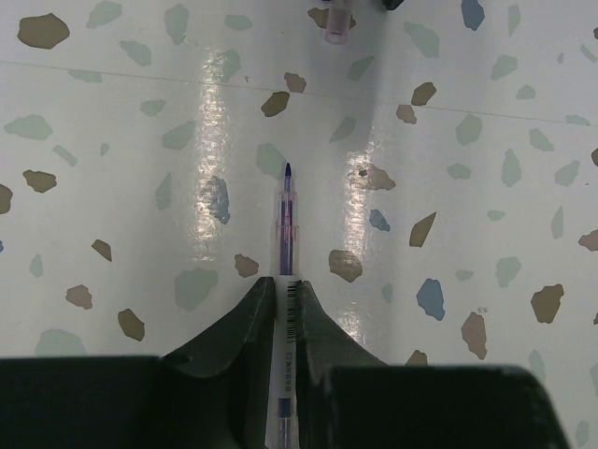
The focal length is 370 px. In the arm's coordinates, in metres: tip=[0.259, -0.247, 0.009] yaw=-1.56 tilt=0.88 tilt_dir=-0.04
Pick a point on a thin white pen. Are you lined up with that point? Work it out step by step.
Thin white pen: pixel (285, 220)
Where the gripper would land if it went straight down: (284, 286)
Gap right in the image ≈ 0.000 m
Gap up in the image ≈ 0.027 m
Image right, in the arm's axes = (cos(yaw), sin(yaw)) = (cos(-1.56), sin(-1.56)) = (0.011, -1.000)
Image up, in the arm's axes = (-sin(yaw), cos(yaw)) = (1.000, 0.011)
Move = gap right × image right + gap up × image up = 0.000 × (0.011, -1.000) + 0.027 × (1.000, 0.011) = (0.027, 0.000) m
New position = tip + move = (0.259, -0.247) + (0.027, 0.000) = (0.286, -0.247) m
Length of the move = √(0.027² + 0.000²) = 0.027 m
Lined up (within 0.02 m)? 0.027 ≥ 0.02, so no
